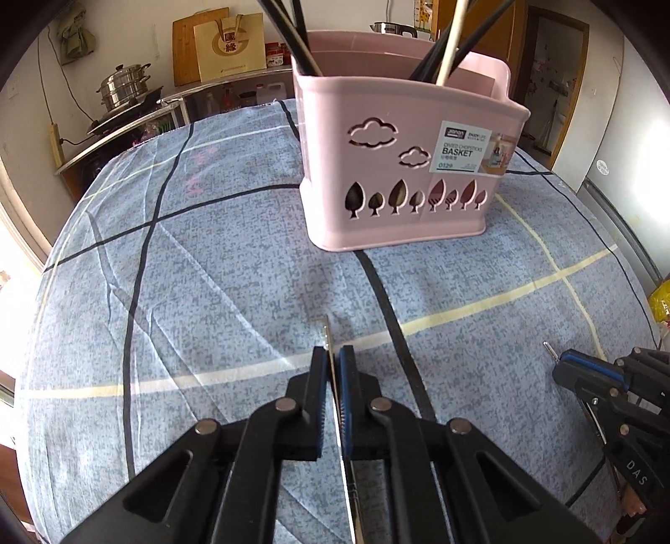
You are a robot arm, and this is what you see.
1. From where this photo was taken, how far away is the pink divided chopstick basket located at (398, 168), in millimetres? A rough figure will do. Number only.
129
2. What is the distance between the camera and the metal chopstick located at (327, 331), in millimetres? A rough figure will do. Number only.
133
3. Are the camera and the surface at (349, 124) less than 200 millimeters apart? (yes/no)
yes
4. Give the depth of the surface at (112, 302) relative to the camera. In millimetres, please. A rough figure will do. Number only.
142
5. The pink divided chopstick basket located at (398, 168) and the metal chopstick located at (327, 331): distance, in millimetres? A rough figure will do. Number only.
98
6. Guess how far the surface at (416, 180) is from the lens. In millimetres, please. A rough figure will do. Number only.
138
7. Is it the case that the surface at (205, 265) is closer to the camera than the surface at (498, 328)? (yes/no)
no
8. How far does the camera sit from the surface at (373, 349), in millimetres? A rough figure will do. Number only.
128
